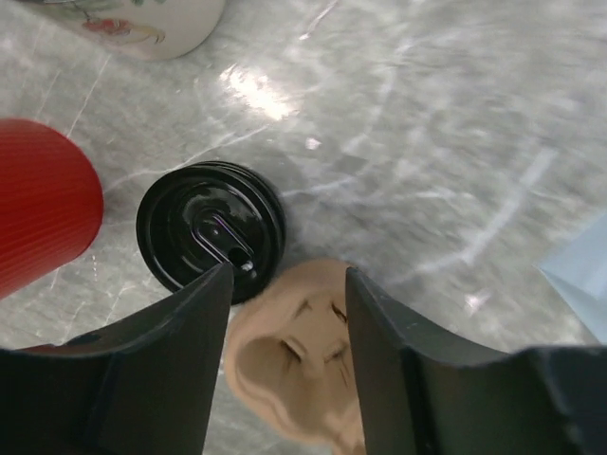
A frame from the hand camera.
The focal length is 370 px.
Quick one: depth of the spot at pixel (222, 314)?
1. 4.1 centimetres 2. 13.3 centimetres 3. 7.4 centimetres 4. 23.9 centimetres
2.
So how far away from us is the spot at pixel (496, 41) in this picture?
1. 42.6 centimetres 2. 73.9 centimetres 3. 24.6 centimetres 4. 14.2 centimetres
3.
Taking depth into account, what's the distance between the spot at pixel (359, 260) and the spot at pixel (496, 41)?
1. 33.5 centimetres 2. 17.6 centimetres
2.
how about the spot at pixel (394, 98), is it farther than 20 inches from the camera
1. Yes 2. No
2.
